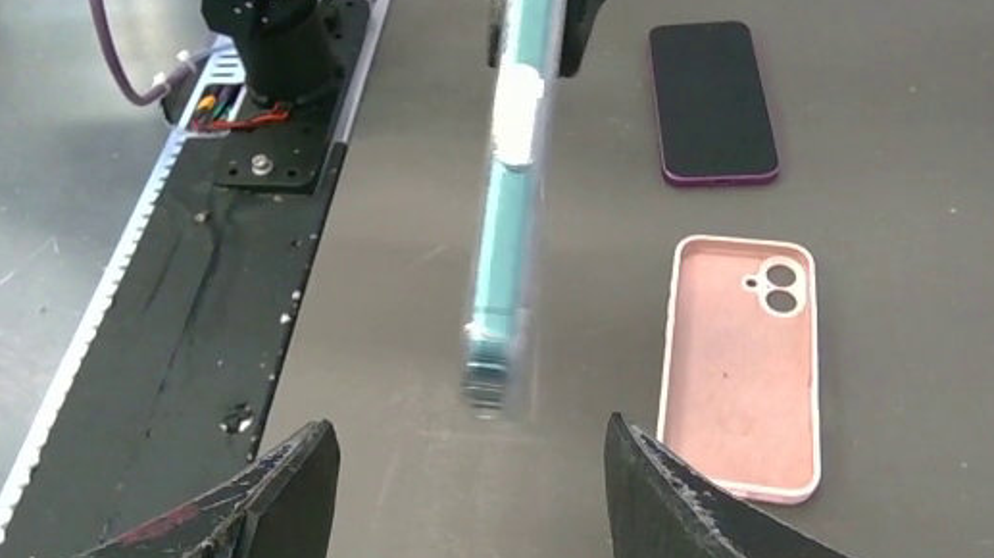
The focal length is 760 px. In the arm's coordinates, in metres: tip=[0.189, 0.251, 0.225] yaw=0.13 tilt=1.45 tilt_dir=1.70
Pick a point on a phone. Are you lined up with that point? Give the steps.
Phone: pixel (714, 126)
Going straight down, the gripper lands at: (471, 441)
Gap right in the image ≈ 0.138 m
Gap up in the image ≈ 0.311 m
Image right, in the arm's axes = (cos(yaw), sin(yaw)) = (cos(0.13), sin(0.13)) = (0.992, 0.130)
Image up, in the arm's axes = (-sin(yaw), cos(yaw)) = (-0.130, 0.992)
Move = gap right · image right + gap up · image up = 0.138 · (0.992, 0.130) + 0.311 · (-0.130, 0.992) = (0.096, 0.326) m
New position = tip + move = (0.189, 0.251) + (0.096, 0.326) = (0.285, 0.577) m
Length of the move = √(0.096² + 0.326²) = 0.340 m
Lined up (within 0.02 m)? 0.340 ≥ 0.02, so no
